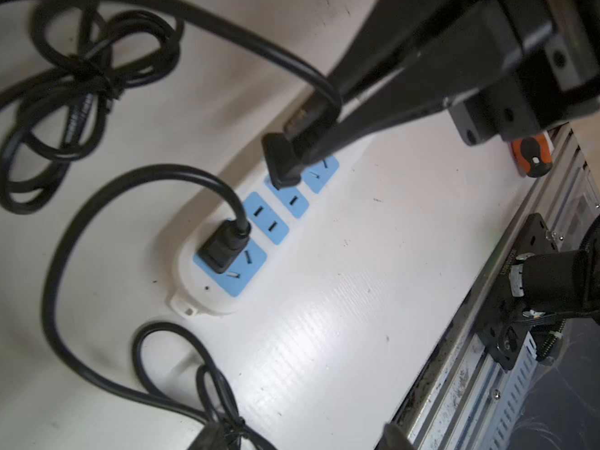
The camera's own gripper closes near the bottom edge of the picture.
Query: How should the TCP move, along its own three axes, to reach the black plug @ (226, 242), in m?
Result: Move 0.041 m to the left, 0.024 m up and 0.093 m forward.
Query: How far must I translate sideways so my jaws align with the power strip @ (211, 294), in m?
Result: 0.051 m to the left.
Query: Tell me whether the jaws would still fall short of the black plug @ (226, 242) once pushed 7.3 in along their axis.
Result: No
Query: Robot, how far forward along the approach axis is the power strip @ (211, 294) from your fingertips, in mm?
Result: About 85 mm, forward only.
